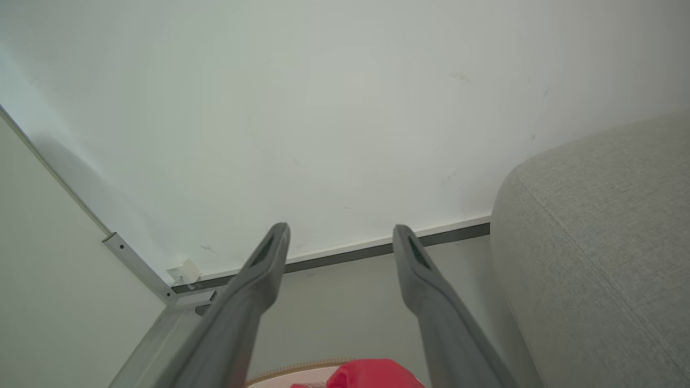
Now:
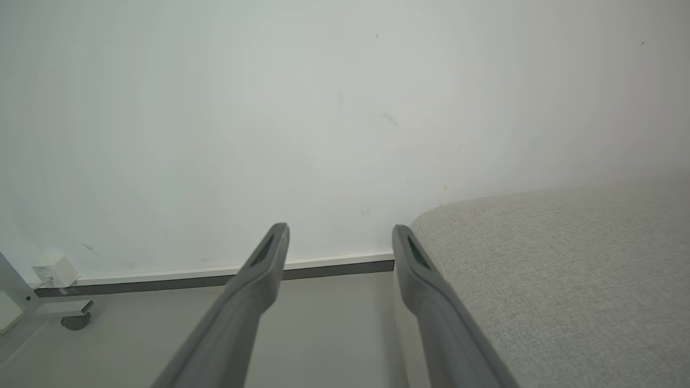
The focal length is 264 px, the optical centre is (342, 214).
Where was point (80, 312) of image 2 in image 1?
[208, 301]
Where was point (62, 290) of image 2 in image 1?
[190, 286]
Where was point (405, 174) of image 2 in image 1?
[486, 130]
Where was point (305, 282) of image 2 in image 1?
[392, 256]
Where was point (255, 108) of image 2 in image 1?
[325, 95]
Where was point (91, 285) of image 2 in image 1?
[211, 279]
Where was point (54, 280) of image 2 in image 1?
[184, 278]
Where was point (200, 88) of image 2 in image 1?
[275, 89]
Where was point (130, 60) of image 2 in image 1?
[214, 78]
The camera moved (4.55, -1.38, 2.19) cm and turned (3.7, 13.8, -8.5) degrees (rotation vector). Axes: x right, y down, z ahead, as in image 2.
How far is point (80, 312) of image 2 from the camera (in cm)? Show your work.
In image 1: (208, 301)
Lens distortion: too large to triangulate
Depth ≈ 69.2 cm
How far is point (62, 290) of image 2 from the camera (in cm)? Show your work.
In image 1: (190, 286)
Lens distortion: too large to triangulate
Depth ≈ 80.7 cm
